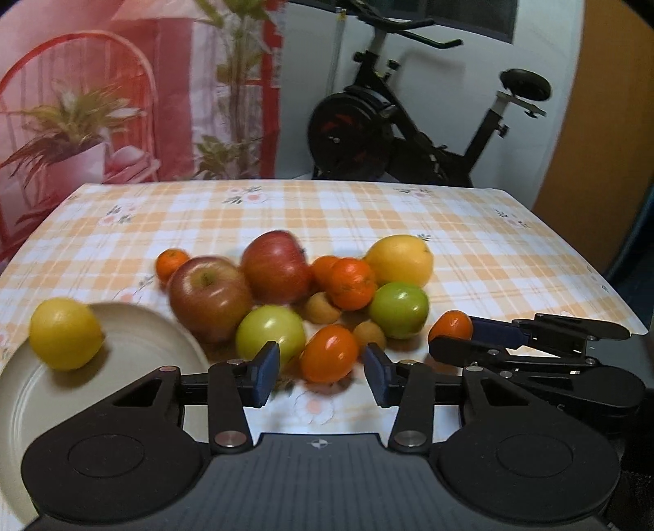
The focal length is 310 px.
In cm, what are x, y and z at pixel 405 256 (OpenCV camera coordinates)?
(7.3, -1.7, 25.1)

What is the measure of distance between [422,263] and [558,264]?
0.299 m

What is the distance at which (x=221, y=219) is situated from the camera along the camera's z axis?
14.26 inches

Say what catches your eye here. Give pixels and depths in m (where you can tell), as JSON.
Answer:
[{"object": "cream plate", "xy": [135, 351], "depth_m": 0.198}, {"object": "checked table", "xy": [470, 245], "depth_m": 0.366}, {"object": "pale green apple", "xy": [271, 337]}, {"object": "lemon", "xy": [66, 333], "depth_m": 0.155}, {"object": "orange fruit", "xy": [329, 353], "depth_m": 0.190}, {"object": "big yellow citrus", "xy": [399, 260], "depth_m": 0.251}]

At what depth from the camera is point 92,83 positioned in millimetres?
369

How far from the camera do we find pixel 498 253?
359 millimetres

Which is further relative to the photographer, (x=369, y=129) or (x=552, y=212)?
(x=369, y=129)

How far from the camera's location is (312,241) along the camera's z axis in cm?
33.9

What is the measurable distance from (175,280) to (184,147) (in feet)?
2.087

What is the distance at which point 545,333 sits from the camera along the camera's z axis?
0.564 ft

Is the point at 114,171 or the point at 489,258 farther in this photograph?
the point at 114,171

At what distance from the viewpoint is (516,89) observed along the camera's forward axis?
29.34 inches

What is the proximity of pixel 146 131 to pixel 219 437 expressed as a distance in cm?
71.3

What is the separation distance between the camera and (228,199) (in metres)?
0.404

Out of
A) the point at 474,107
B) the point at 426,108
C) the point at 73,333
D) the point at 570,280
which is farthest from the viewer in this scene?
the point at 426,108

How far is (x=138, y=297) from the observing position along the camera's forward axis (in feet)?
0.815

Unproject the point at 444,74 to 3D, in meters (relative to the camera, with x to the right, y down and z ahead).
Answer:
(0.583, -0.949, 1.114)
